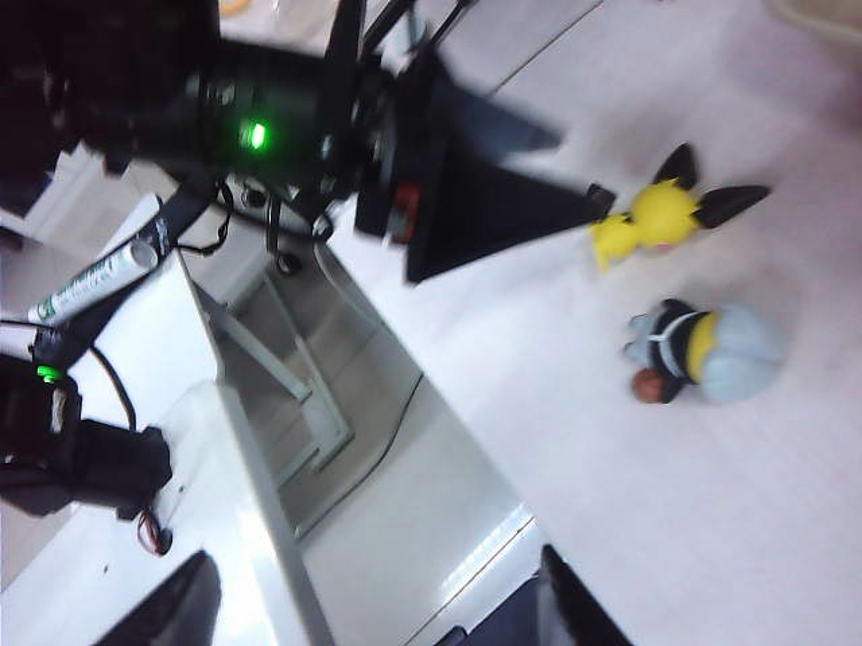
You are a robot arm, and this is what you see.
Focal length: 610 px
Operator: Distance of the yellow doll from the gripper fingertips? Round it. Tell me briefly.
Robot: That's about 9 inches.
